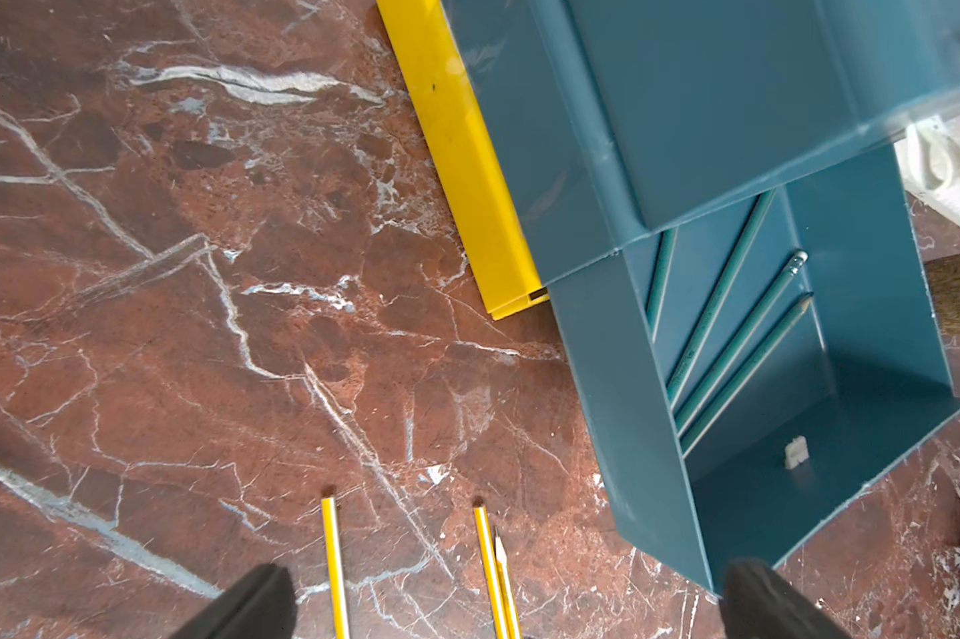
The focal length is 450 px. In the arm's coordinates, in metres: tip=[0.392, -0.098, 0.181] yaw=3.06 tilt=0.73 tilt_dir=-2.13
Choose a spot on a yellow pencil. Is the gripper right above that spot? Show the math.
Yellow pencil: pixel (329, 501)
Spot straight below the gripper: (389, 478)
Offset right in the picture ≈ -0.030 m
Offset up in the picture ≈ -0.010 m
Picture right, in the arm's axes = (cos(yaw), sin(yaw)) = (cos(3.06), sin(3.06)) = (-0.997, 0.082)
Picture up, in the arm's axes = (-sin(yaw), cos(yaw)) = (-0.082, -0.997)
Move = offset right × picture right + offset up × picture up = -0.030 × (-0.997, 0.082) + (-0.010) × (-0.082, -0.997) = (0.031, 0.008) m
Target = tip + move = (0.392, -0.098) + (0.031, 0.008) = (0.423, -0.090) m
Distance to move = √(0.031² + 0.008²) = 0.032 m
Lined up (within 0.02 m)? 0.032 ≥ 0.02, so no
